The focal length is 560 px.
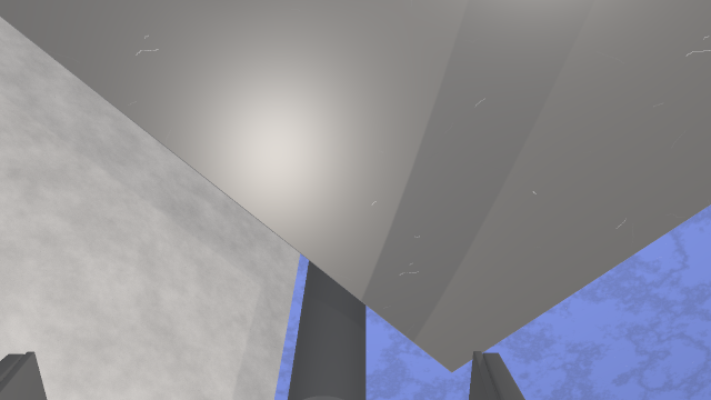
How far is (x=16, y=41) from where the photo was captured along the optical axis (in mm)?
976

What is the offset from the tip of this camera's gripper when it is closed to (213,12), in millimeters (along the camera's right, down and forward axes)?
(-83, -180, 289)

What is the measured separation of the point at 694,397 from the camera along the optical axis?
4.822 ft

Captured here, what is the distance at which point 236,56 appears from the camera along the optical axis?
17.13 inches

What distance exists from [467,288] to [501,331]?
68mm

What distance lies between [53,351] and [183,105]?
39.6 centimetres

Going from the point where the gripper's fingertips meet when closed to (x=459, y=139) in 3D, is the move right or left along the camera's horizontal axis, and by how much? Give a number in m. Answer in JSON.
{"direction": "right", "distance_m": 0.109}

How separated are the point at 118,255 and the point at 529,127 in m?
0.637

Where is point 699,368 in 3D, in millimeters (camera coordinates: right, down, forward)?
(867, 424, 1418)

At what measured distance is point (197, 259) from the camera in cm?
96.1

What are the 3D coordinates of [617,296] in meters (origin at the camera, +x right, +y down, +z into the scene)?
(0.609, 0.224, 1.309)

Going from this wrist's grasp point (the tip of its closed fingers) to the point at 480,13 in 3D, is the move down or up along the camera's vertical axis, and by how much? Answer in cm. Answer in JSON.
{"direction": "up", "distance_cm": 17.8}

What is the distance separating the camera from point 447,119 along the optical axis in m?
0.458

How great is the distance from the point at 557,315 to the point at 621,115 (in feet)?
3.241

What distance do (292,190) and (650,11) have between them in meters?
0.312

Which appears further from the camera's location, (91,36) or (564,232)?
(564,232)

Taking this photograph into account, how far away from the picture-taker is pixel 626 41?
424mm

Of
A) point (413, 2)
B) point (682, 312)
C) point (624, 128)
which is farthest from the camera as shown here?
point (682, 312)

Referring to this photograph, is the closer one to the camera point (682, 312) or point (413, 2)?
point (413, 2)

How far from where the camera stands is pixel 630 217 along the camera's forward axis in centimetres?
50.0

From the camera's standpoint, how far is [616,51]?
428 millimetres

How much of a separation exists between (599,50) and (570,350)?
3.736 ft

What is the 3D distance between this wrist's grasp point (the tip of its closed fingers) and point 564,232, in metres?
0.435

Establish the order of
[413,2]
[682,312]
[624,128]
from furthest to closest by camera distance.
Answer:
[682,312] → [624,128] → [413,2]

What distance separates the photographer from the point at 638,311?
133.1 cm

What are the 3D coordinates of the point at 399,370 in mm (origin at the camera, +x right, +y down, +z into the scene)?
(112, 437, 1442)
